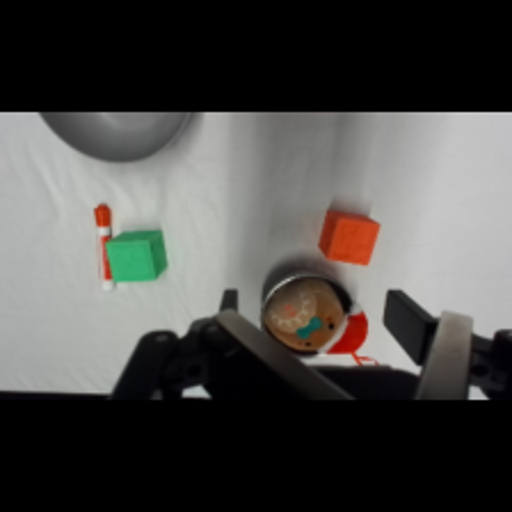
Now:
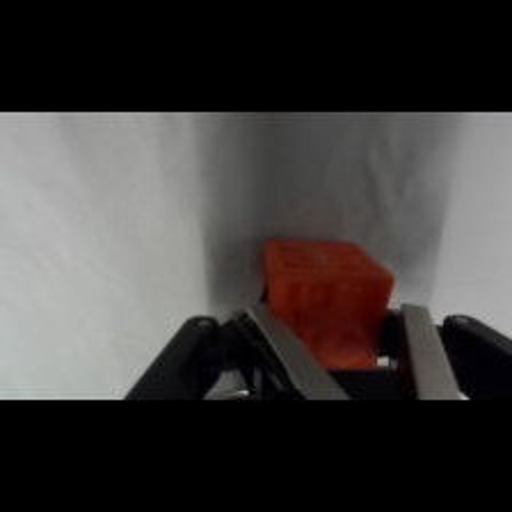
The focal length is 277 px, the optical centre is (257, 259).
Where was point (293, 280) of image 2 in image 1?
[335, 225]
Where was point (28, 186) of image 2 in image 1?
[224, 180]
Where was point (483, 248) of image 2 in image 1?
[408, 229]
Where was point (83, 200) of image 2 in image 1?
[245, 189]
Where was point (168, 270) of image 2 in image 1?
[273, 224]
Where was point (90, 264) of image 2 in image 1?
[240, 217]
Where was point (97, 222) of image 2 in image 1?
[248, 199]
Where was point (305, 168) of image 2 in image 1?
[338, 187]
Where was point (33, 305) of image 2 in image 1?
[209, 233]
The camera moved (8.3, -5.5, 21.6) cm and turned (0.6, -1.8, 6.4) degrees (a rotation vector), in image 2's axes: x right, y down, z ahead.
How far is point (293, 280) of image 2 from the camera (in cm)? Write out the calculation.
Match in image 1: (335, 225)
Lens distortion: small
Corrected for the turn = (335, 225) rotated by (-0.6, 1.8, -6.4) degrees = (340, 219)
Shift in y = 219 - 280 = -61 px
Pixels from centre = 219 - 259 = -40 px
Depth = (focal length · move down - pixels from centre · move ahead) / shift = (277 · (-5.5) - (-40) · 21.6) / (-61) = (-1523.5 - (-864)) / (-61) = -659.5 / (-61) = 10.8 cm
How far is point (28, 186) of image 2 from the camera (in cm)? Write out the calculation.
Match in image 1: (224, 180)
Lens distortion: small
Corrected for the turn = (224, 180) rotated by (-0.6, 1.8, -6.4) degrees = (224, 187)
Shift in x = 224 - 28 = 196 px
Pixels from centre = 224 - 257 = -33 px
Depth = (focal length · move right - pixels from centre · move ahead) / shift = (277 · 8.3 - (-33) · 21.6) / 196 = (2299.1 - (-712.8)) / 196 = 3011.9 / 196 = 15.4 cm
